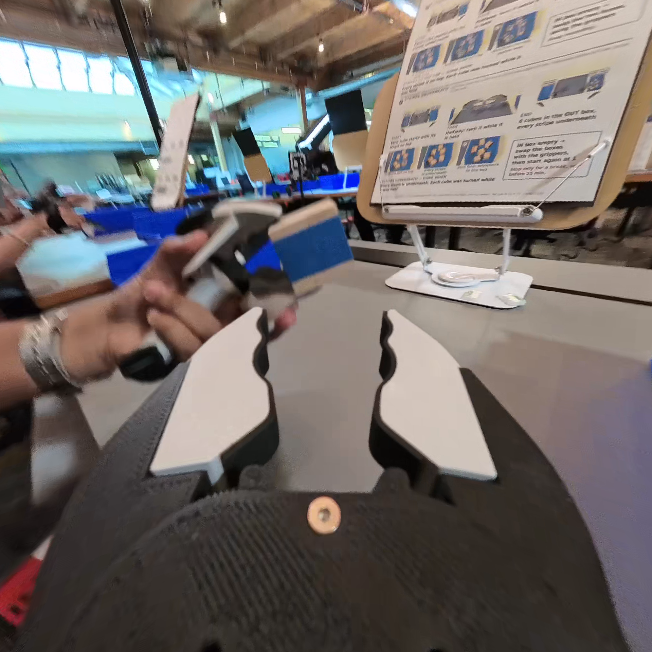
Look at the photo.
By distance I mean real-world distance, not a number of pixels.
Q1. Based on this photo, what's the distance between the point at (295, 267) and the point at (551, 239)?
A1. 2364 millimetres.

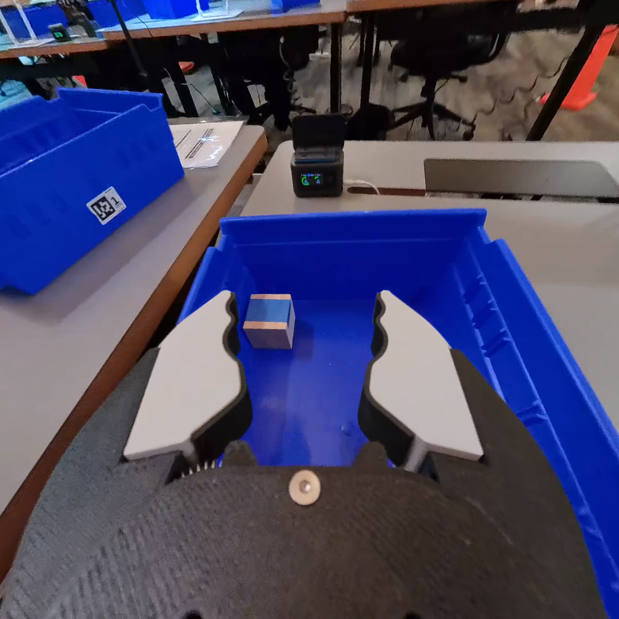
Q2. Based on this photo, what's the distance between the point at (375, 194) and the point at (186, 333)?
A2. 388 millimetres.

